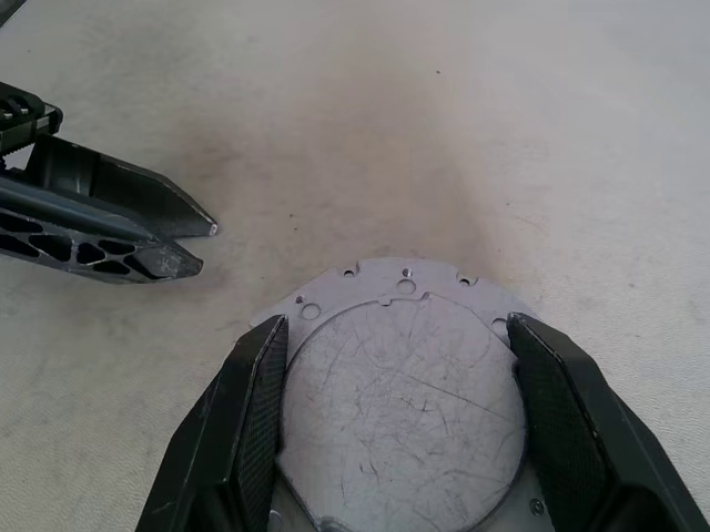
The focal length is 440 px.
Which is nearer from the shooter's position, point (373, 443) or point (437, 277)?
point (373, 443)

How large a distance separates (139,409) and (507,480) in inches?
4.01

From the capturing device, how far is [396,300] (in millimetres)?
109

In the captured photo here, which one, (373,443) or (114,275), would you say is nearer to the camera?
(373,443)

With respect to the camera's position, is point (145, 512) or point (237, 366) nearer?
point (145, 512)

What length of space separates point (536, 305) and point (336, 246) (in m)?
0.073

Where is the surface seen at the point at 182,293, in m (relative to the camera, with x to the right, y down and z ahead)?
(-0.058, 0.009, 0.152)

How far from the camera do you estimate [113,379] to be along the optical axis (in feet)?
0.441

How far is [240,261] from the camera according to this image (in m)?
0.163

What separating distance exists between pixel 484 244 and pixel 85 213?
0.129 m

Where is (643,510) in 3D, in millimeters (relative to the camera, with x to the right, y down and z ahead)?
(41, 34, 61)

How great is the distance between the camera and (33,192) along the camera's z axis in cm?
11.7

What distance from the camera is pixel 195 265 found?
15.0cm

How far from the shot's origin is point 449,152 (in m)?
0.195

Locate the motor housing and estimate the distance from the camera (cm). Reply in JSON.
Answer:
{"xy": [401, 377], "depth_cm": 9.7}

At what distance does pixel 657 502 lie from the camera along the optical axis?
0.059 m

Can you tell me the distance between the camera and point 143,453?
120 mm

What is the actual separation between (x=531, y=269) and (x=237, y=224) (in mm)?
112
